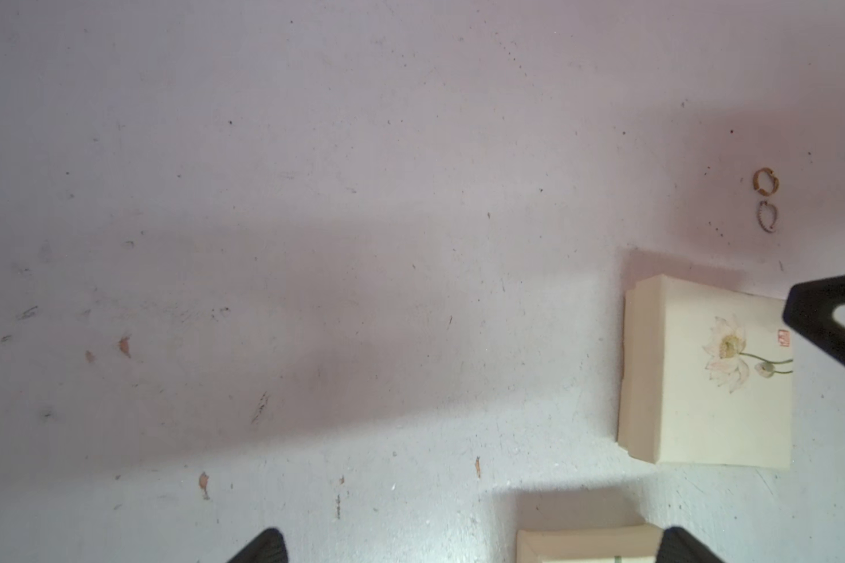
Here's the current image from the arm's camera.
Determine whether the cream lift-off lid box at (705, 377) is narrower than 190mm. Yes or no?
Yes
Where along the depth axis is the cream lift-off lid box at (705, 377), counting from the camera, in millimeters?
194
